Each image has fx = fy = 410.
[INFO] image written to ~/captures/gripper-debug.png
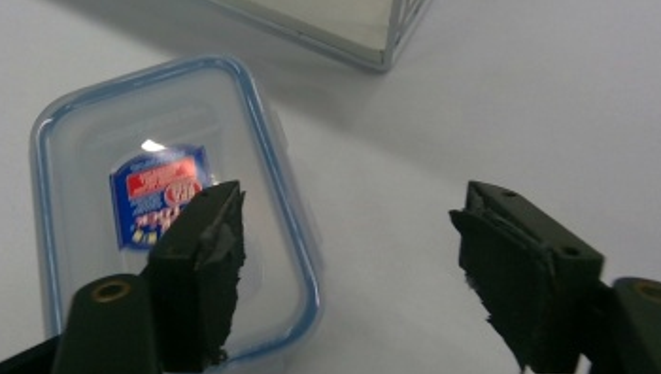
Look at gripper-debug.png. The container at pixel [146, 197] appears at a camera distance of 145 millimetres.
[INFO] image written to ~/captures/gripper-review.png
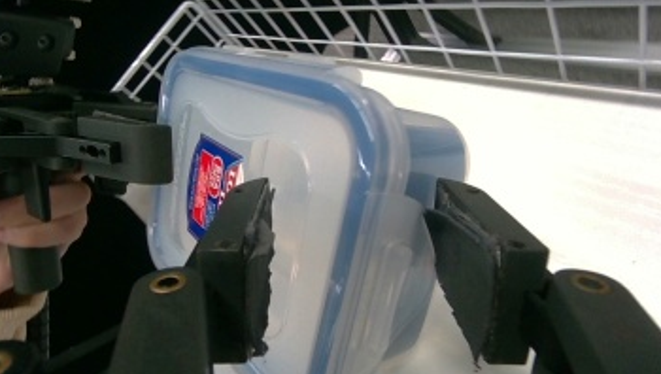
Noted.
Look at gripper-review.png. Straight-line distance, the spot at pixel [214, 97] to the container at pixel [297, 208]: 65 millimetres.
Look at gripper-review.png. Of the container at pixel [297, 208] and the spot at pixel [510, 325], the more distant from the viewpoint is the container at pixel [297, 208].
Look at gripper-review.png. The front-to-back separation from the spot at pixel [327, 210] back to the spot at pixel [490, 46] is 89 millimetres.
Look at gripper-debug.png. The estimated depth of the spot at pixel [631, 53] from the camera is 223 millimetres.
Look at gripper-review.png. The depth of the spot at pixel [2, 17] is 185 millimetres.
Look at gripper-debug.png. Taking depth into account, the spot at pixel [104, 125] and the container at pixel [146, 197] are 38 millimetres apart.
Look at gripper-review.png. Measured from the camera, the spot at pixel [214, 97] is 138 millimetres away.
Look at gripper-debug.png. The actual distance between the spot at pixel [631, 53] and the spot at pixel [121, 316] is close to 268 millimetres.
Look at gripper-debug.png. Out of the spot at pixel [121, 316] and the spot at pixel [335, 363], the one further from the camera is the spot at pixel [335, 363].
